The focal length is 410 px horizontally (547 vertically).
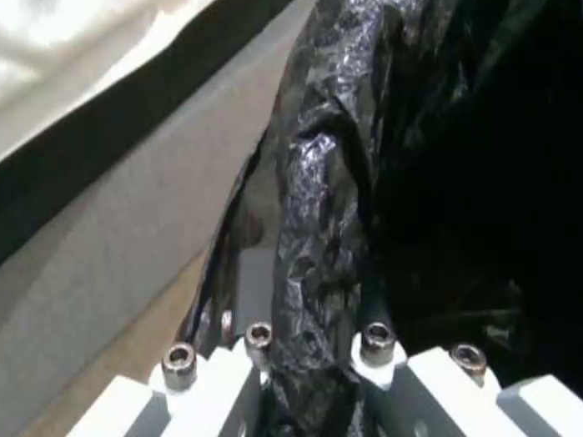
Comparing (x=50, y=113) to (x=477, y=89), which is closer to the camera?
(x=477, y=89)

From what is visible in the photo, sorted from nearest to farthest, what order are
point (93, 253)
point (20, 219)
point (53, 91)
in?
point (53, 91)
point (20, 219)
point (93, 253)

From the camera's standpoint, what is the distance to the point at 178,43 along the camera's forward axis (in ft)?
1.483

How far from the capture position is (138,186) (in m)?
0.455

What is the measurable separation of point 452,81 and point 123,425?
13.1cm

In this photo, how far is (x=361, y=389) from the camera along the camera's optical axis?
0.094 meters

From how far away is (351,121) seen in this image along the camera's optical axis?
10.8cm

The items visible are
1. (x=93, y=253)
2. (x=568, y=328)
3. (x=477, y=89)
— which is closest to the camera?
(x=477, y=89)

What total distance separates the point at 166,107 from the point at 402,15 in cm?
38.5

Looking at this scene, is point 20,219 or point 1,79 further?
point 20,219

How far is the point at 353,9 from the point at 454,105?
0.053 m

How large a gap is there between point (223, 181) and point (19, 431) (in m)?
0.343

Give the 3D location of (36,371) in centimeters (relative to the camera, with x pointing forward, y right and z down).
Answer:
(41.6, -27.6, 12.4)

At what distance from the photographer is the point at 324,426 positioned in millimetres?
89

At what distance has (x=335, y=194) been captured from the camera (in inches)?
4.12

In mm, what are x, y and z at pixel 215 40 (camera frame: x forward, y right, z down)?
(521, -98, -171)

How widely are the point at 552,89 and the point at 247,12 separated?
469 mm

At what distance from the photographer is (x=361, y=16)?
0.392 feet

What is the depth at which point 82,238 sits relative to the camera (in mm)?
411

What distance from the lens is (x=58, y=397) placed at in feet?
1.475

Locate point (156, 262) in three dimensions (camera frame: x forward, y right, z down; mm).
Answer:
(515, -175, 42)

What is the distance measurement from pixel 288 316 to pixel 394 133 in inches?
2.65

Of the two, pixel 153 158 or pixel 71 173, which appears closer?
pixel 71 173
